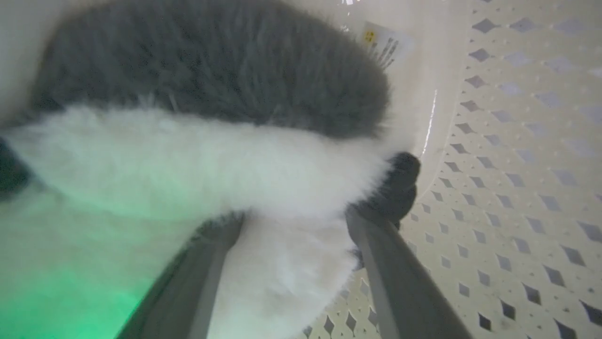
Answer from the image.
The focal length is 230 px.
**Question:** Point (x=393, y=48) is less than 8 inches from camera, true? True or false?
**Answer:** true

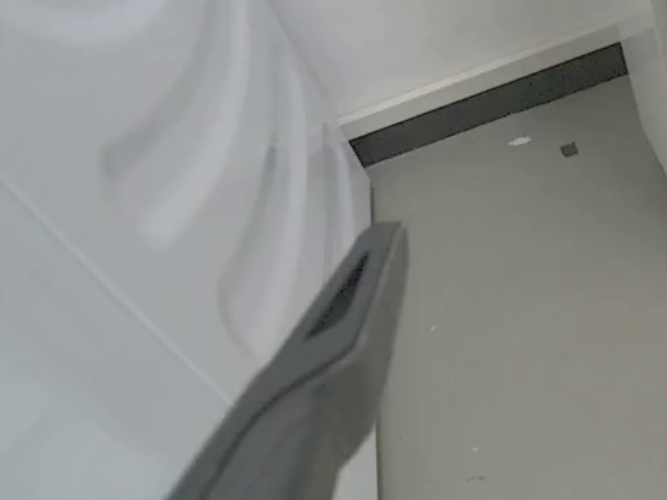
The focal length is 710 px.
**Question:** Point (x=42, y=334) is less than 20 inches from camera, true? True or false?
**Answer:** true

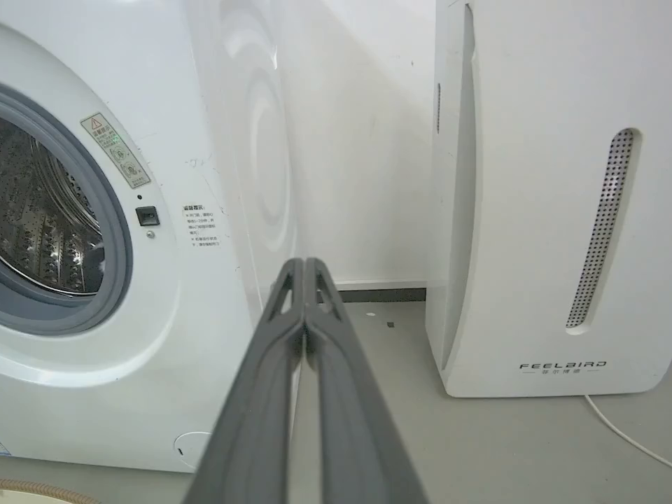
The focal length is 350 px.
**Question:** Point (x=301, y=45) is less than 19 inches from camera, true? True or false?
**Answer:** false

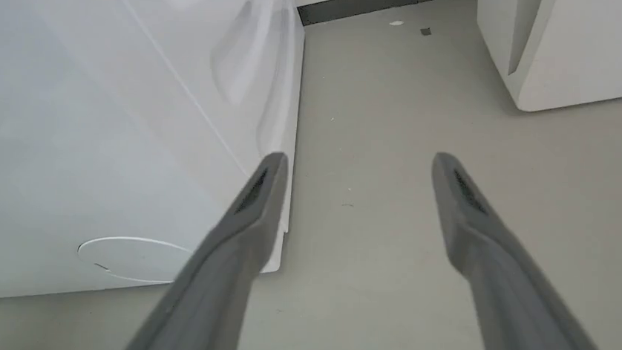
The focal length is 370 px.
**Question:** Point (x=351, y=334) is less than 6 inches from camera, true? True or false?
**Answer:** false

